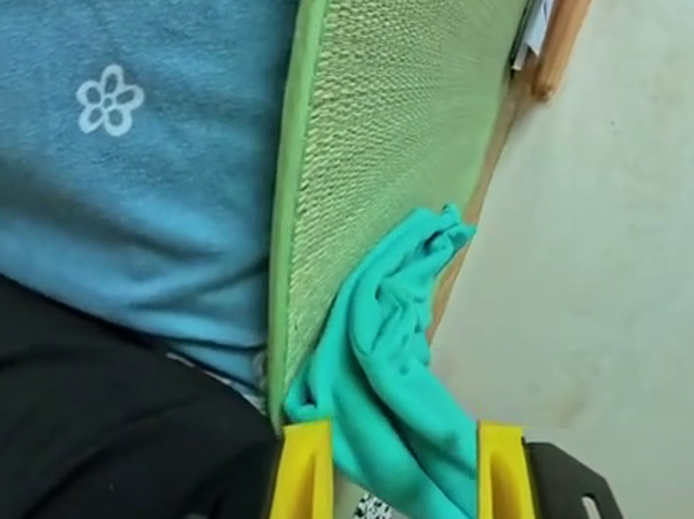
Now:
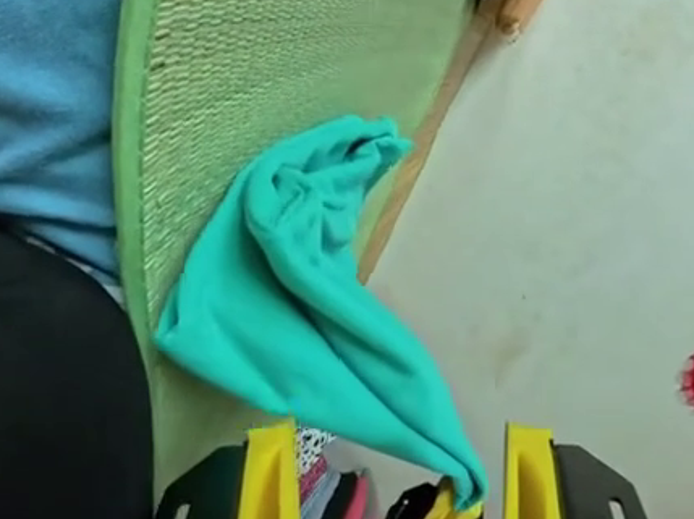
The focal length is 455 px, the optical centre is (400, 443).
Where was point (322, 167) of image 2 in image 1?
[408, 266]
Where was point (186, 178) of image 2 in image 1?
[314, 299]
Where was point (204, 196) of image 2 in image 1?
[323, 310]
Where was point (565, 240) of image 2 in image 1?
[616, 292]
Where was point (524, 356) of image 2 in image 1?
[587, 409]
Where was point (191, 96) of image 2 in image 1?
[320, 230]
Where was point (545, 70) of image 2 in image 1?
[579, 129]
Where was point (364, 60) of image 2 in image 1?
[431, 158]
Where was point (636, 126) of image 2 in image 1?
[671, 173]
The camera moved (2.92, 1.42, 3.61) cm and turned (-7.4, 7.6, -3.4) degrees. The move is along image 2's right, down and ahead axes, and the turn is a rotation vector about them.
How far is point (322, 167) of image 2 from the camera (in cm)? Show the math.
Match in image 1: (408, 266)
Lens distortion: too large to triangulate
Depth by eye ≈ 30.2 cm
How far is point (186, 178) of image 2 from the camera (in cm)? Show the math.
Match in image 1: (314, 299)
Lens distortion: too large to triangulate
Depth by eye ≈ 17.5 cm
